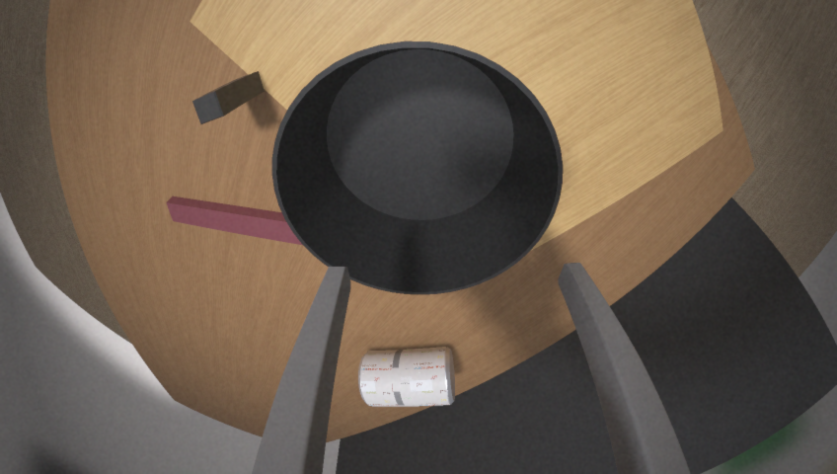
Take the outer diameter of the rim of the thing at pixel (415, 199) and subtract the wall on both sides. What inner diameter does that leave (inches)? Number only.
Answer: 5
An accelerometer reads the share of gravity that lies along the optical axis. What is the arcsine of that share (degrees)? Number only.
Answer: 49
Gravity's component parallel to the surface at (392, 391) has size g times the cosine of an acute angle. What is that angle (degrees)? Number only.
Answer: 49
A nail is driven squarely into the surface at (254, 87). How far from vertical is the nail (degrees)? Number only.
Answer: 90
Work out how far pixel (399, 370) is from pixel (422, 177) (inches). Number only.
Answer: 9
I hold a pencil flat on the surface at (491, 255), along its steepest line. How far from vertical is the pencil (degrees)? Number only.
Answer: 5
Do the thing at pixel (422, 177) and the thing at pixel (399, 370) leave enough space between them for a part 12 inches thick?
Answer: no
